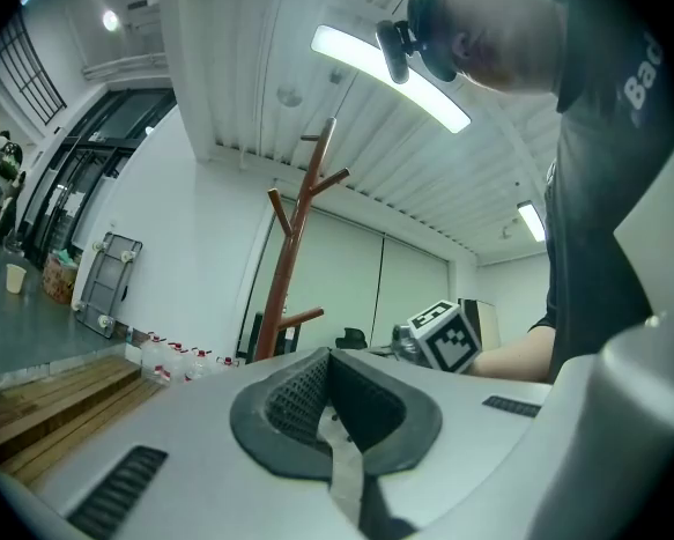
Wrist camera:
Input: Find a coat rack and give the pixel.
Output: [286, 260]
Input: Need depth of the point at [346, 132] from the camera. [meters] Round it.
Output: 1.5 m
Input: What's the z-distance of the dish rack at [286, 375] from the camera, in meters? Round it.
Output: no dish rack in view
